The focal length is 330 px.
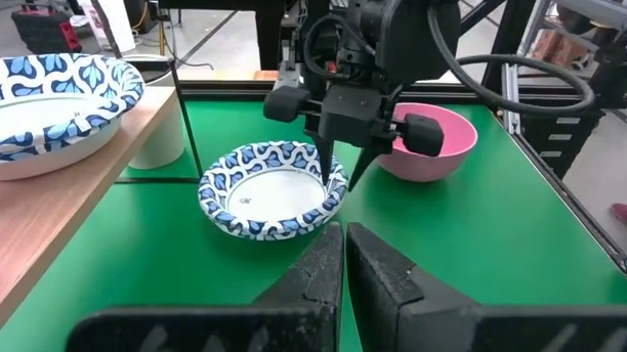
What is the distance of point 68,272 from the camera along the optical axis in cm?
36.3

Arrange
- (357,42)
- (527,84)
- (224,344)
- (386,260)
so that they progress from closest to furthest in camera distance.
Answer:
1. (224,344)
2. (386,260)
3. (357,42)
4. (527,84)

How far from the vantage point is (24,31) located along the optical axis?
10.670 feet

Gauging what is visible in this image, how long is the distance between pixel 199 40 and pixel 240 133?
344.6 cm

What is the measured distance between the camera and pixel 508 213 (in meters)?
0.436

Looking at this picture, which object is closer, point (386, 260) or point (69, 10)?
point (386, 260)

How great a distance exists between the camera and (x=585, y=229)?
0.413m

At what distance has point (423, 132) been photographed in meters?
0.323

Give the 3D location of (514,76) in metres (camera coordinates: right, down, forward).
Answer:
(0.380, -0.189, 0.621)

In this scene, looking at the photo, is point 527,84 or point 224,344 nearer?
point 224,344

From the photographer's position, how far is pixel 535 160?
1.751 feet

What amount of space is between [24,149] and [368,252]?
0.809 feet

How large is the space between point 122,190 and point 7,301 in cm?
31.4

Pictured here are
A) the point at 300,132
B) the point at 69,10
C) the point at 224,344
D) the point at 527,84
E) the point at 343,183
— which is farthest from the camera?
the point at 69,10

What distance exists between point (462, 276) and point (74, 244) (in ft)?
1.483

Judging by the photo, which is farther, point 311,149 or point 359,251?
point 311,149

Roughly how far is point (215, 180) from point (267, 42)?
29.82 inches

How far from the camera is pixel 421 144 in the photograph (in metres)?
0.325

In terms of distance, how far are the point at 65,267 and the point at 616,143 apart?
2925mm

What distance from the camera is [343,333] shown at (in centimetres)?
31.0

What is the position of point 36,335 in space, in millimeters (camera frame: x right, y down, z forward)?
(-261, 150, 309)

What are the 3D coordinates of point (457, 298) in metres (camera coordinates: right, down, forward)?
(0.026, 0.022, 0.060)

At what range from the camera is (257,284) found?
351 millimetres
